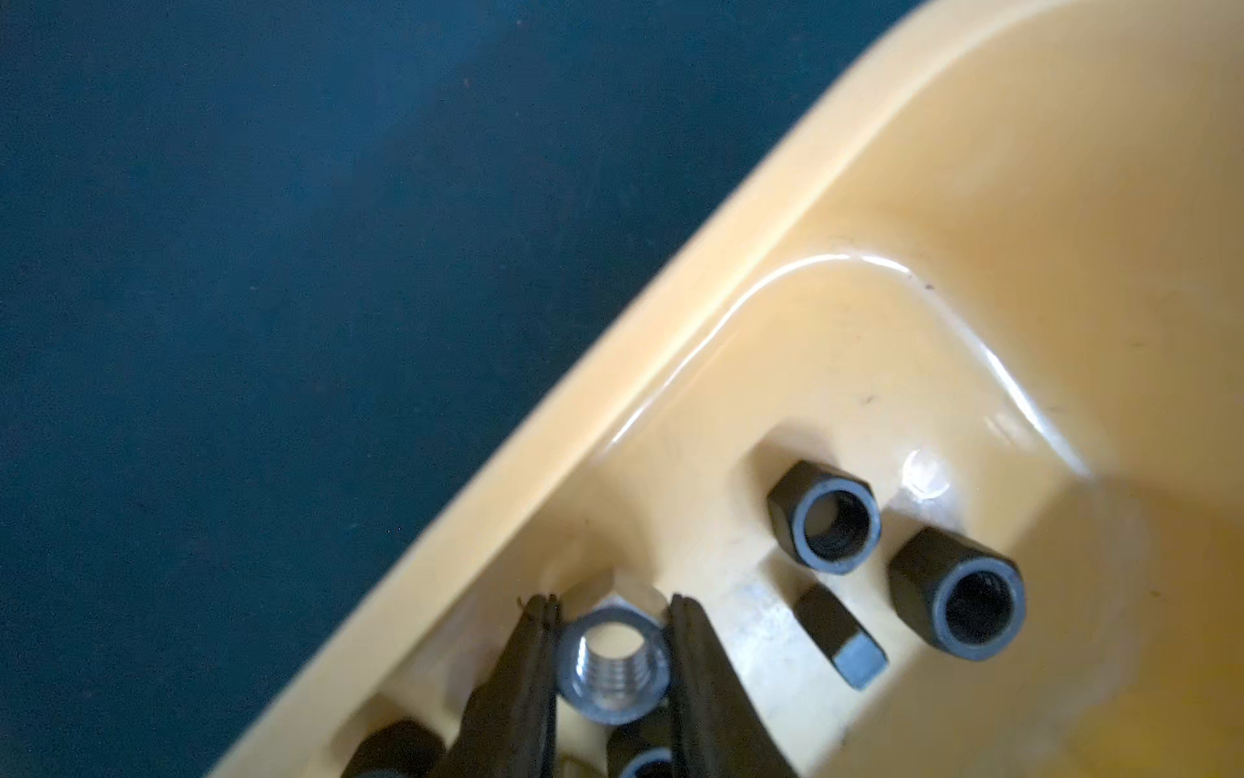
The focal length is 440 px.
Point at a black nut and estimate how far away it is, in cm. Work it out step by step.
Pixel: (956, 587)
Edges: (931, 644), (980, 545)
Apparent span = sqrt((980 - 931)^2 + (644 - 545)^2) = 110 px
Physical span ≈ 2.4 cm
Depth = focal length * physical span / apparent span = 440 * 2.4 / 110 = 9.6 cm
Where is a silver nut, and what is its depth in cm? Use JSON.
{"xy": [615, 614], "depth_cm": 8.6}
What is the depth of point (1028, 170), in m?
0.072
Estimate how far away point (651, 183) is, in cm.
10.2
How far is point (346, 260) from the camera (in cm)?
9.8
